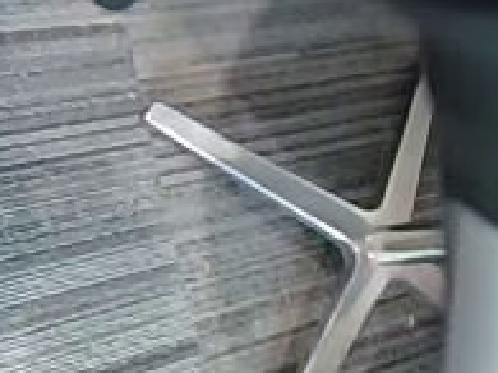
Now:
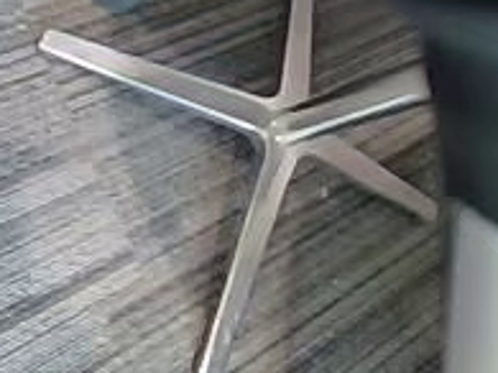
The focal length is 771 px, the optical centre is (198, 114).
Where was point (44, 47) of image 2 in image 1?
[149, 119]
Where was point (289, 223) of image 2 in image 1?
[369, 347]
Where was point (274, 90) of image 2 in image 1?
[374, 204]
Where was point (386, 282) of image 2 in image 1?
out of view
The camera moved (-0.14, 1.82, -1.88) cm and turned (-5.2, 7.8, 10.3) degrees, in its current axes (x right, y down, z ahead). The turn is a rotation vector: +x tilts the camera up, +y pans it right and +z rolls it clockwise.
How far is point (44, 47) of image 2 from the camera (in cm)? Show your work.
In image 1: (149, 119)
Lens distortion: small
Corrected for the turn = (149, 119) rotated by (5.2, -7.8, -10.3) degrees = (38, 67)
Disparity in y = 67 - 47 = 20 px
Pixels from centre = 67 - 114 = -47 px
Depth = (focal length * move down - pixels from centre * move ahead) / disparity = (771 * 1.82 - (-47) * (-1.88)) / 20 = (1403.22 - 88.36) / 20 = 1314.86 / 20 = 65.7 cm
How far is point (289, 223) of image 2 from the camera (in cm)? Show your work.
In image 1: (369, 347)
Lens distortion: small
Corrected for the turn = (369, 347) rotated by (5.2, -7.8, -10.3) degrees = (290, 245)
Disparity in y = 245 - 223 = 22 px
Pixels from centre = 245 - 114 = 131 px
Depth = (focal length * move down - pixels from centre * move ahead) / disparity = (771 * 1.82 - 131 * (-1.88)) / 22 = (1403.22 - (-246.28)) / 22 = 1649.5 / 22 = 75.0 cm
